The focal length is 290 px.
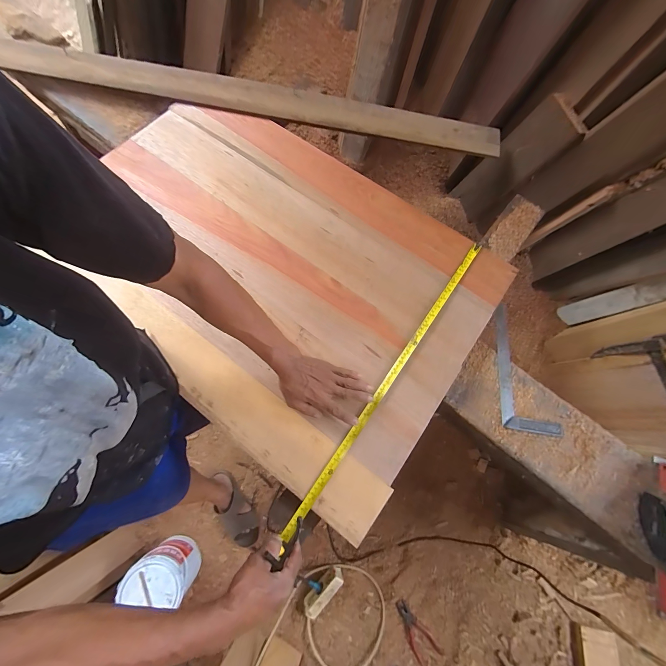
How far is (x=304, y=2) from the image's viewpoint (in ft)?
3.13

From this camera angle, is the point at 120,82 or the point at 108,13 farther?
the point at 108,13

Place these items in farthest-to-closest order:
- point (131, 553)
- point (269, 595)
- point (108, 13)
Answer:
1. point (108, 13)
2. point (131, 553)
3. point (269, 595)

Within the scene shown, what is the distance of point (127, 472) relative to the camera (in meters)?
0.48

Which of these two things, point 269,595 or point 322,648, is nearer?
point 269,595

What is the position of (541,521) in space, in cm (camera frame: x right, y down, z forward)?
(60.7, 54.9, 86.0)

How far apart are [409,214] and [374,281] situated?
19.5cm

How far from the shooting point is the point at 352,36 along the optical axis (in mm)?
886

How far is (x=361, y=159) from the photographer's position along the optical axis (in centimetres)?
106.3

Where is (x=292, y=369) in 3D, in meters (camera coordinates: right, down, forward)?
(-0.073, 0.065, 0.528)

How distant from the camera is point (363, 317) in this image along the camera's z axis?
2.117 feet

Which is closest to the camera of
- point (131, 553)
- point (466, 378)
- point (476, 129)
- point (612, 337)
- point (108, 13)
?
point (466, 378)

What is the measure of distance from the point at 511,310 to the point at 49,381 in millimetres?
1218

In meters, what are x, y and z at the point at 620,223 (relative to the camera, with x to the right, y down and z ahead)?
(0.799, -0.306, 0.820)

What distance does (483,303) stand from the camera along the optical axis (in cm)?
65.8

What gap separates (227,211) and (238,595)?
2.364 ft

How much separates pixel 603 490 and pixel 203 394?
82.6cm

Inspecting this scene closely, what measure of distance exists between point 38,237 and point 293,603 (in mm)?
1287

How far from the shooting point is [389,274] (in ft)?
2.22

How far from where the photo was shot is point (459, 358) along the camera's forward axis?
61.0cm

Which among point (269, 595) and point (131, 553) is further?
point (131, 553)

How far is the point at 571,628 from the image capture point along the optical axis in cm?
95.0

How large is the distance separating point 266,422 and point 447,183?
1.01 m
